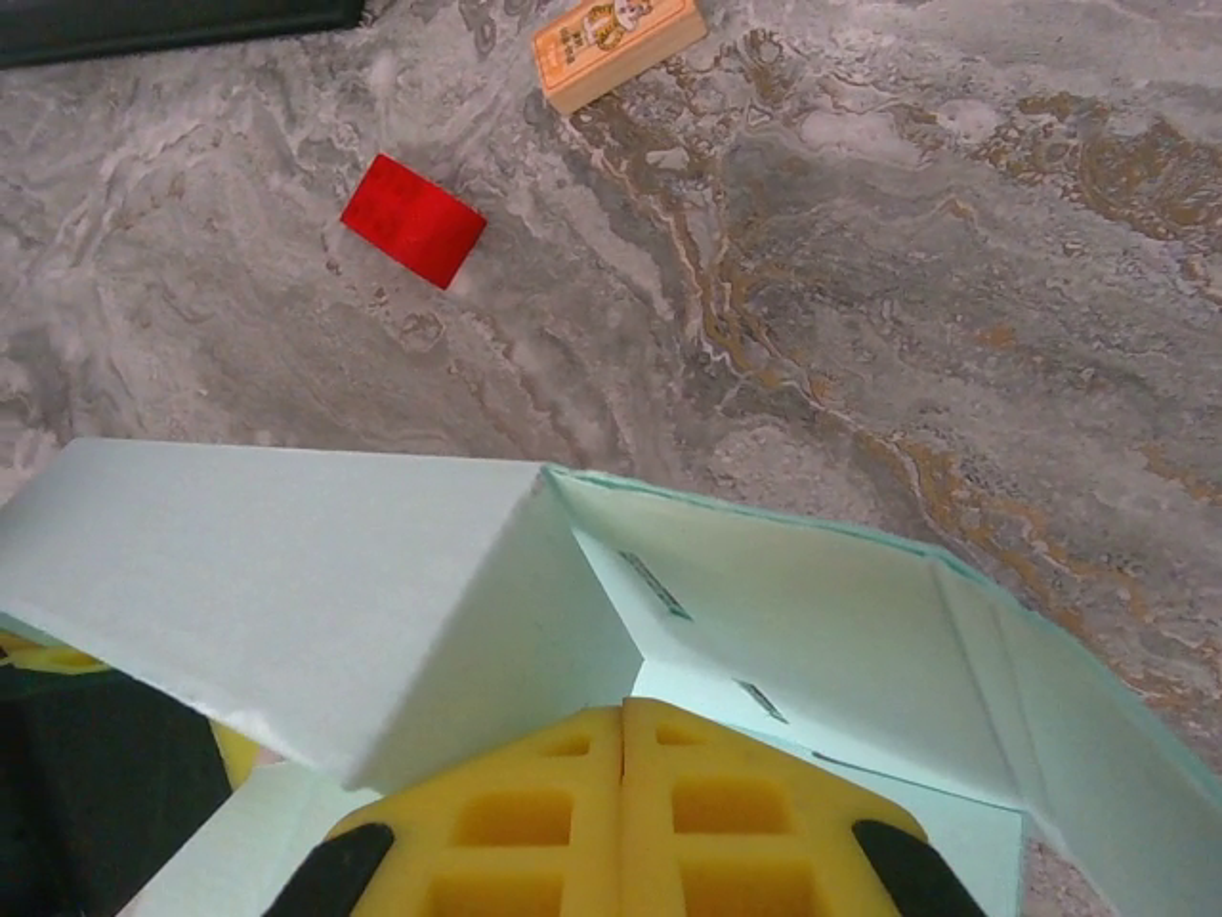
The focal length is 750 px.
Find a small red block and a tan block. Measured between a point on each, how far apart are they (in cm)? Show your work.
Small red block: pixel (413, 220), depth ≈ 28.1 cm
Tan block: pixel (617, 44), depth ≈ 25.6 cm
Offset across the image ≈ 9.4 cm
Depth offset = 28.1 − 25.6 = 2.5 cm
Straight-line distance = √(offset across the image² + depth offset²) = √(9.4² + 2.5²) = 9.7 cm
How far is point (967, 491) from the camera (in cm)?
19.8
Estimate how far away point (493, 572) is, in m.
0.079
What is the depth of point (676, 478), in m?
0.236
